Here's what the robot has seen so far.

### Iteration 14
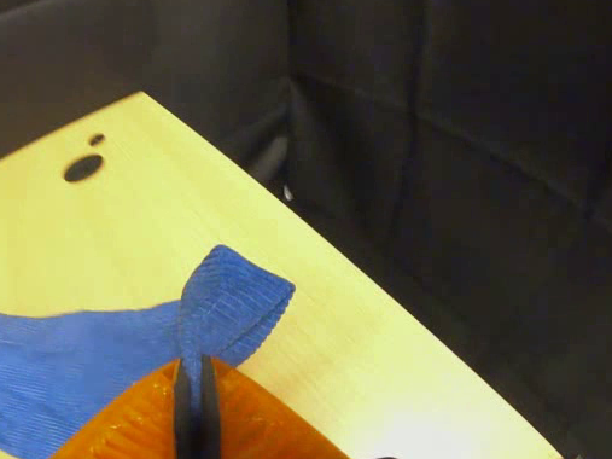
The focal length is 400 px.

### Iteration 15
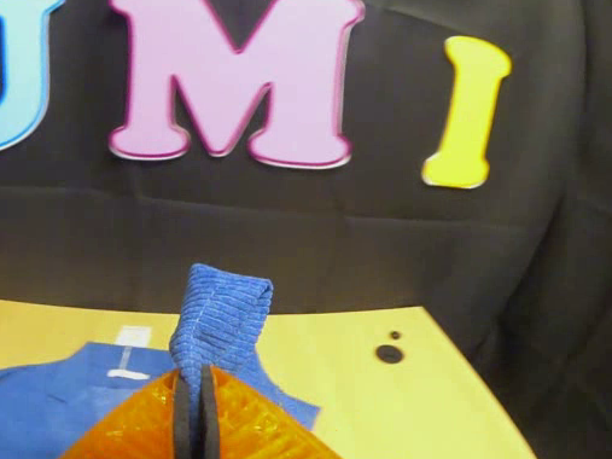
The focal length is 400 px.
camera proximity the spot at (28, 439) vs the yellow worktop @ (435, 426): the spot at (28, 439)
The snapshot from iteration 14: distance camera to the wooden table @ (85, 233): 0.30 metres
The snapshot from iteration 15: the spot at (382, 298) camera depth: 0.78 metres
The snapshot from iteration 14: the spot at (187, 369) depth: 0.13 metres
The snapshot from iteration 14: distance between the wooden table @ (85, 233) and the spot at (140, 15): 0.39 metres
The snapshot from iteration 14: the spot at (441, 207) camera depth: 0.64 metres
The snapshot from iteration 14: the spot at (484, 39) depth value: 0.40 metres
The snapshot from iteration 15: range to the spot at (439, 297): 0.83 metres
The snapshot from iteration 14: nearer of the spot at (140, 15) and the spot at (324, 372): the spot at (324, 372)
